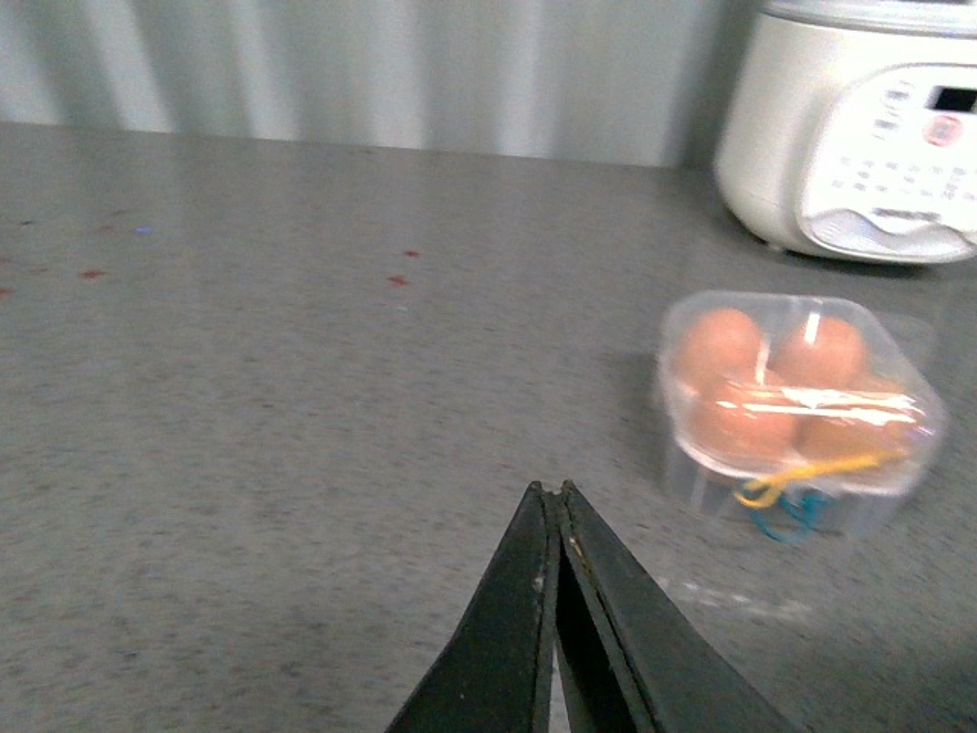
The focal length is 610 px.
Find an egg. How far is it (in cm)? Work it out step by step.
Pixel: (721, 344)
Edges: (675, 364), (758, 327)
Span in the image = sqrt((758 - 675)**2 + (364 - 327)**2) = 91 px
Actual span ~ 4.4 cm
Depth = focal length * actual span / span in the image = 610 * 4.4 / 91 = 29.5 cm
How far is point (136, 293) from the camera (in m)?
0.400
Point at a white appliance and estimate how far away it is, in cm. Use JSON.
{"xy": [846, 159], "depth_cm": 43.5}
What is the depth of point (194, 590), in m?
0.223
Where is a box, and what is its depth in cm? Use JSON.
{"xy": [791, 393], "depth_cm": 24.0}
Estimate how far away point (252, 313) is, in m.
0.388
